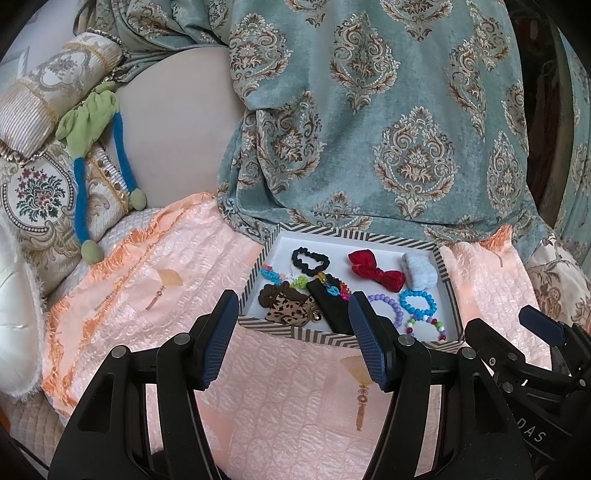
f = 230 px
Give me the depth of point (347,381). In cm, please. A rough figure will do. 24 cm
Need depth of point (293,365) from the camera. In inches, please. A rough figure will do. 10 in
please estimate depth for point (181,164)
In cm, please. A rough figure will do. 60 cm
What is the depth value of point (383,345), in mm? 74 mm
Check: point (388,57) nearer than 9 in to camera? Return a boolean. False
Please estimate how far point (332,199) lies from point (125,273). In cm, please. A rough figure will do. 48 cm
